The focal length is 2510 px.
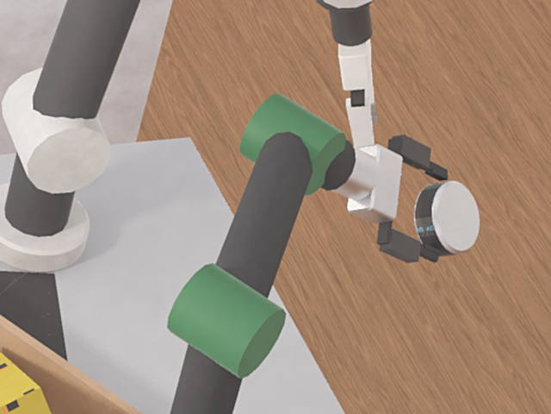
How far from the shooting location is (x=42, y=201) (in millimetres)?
2995

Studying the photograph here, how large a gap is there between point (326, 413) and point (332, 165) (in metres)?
0.383

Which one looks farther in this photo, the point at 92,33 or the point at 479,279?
the point at 479,279

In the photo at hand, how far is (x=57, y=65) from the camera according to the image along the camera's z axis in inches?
113.55

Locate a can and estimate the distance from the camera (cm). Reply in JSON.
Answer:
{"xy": [447, 217], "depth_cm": 287.2}

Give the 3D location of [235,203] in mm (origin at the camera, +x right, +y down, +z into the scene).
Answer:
(-73, -6, 4612)

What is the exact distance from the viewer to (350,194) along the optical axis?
2.770 metres

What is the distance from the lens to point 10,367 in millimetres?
2753

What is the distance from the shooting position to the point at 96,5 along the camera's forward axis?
9.254 ft

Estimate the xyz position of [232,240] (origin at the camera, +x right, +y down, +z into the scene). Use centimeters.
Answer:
(-4.2, 3.3, 250.7)

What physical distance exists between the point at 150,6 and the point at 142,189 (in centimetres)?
27.5

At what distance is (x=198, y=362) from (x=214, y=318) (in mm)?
66

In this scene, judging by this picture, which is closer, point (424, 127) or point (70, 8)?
point (70, 8)

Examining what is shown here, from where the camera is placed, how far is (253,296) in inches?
94.89

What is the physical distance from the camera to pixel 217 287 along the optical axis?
2407 millimetres

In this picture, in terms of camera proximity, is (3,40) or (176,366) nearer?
(176,366)

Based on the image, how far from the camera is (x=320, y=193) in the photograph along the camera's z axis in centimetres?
469.3

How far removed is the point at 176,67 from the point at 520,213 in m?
0.721
